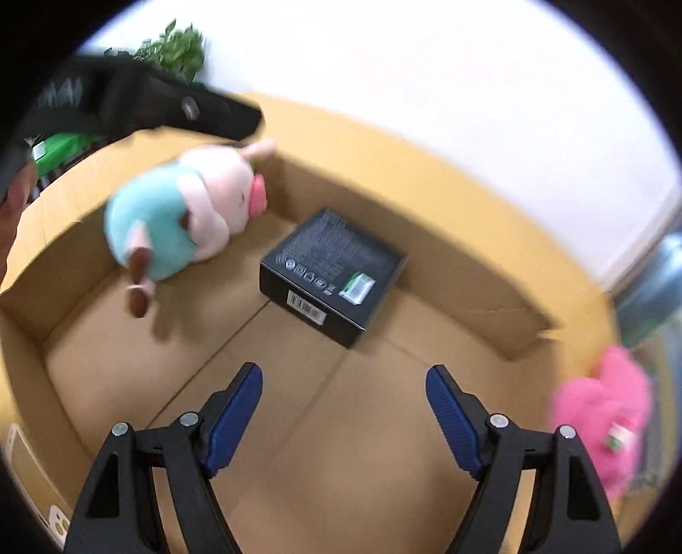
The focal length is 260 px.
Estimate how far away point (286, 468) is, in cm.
14.8
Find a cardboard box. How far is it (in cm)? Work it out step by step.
Position in the image: (316, 283)
Endpoints: (281, 242), (380, 305)
Size in pixels = √((380 − 281)² + (305 − 242)²) = 117 px
Real size ≈ 9.2 cm
Depth = focal length × real size / size in pixels = 260 × 9.2 / 117 = 20.4 cm
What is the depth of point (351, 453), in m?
0.165
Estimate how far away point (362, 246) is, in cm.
22.5
